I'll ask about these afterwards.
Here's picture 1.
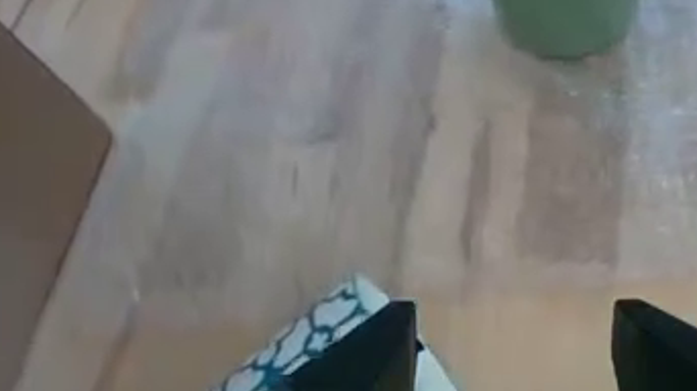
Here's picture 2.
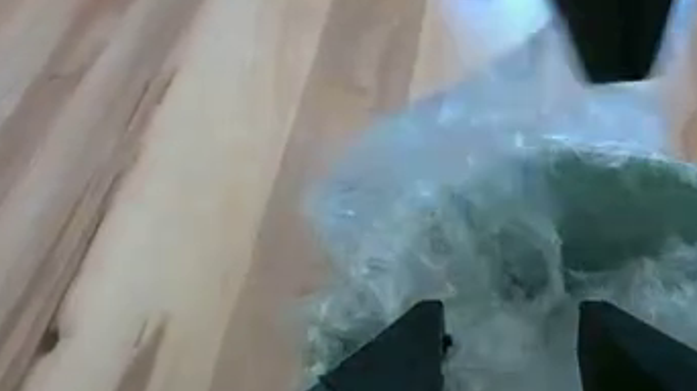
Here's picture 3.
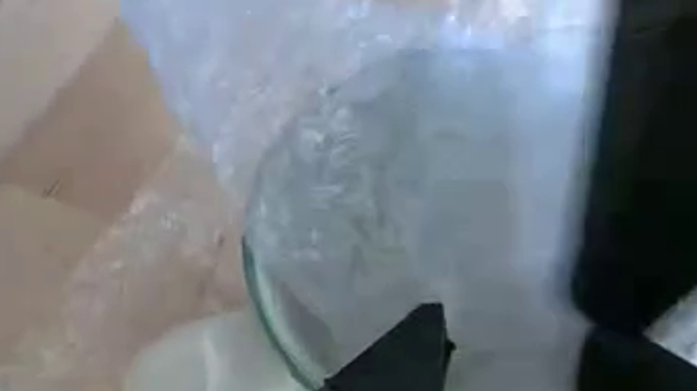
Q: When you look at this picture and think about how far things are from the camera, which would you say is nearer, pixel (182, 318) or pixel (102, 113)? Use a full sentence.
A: Of pixel (182, 318) and pixel (102, 113), the shallower in depth is pixel (182, 318).
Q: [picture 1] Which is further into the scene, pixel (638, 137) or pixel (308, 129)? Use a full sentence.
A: Of pixel (638, 137) and pixel (308, 129), the more remote from the camera is pixel (308, 129).
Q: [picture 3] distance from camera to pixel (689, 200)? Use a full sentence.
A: The distance from the camera to pixel (689, 200) comes out to 8 centimetres.
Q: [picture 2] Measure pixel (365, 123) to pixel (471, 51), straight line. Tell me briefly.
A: The Euclidean distance from pixel (365, 123) to pixel (471, 51) measures 7 centimetres.
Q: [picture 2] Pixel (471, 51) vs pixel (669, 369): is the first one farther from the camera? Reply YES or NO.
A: YES
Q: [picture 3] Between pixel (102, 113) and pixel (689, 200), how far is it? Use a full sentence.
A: Measured point to point, pixel (689, 200) and pixel (102, 113) are 22 centimetres apart.
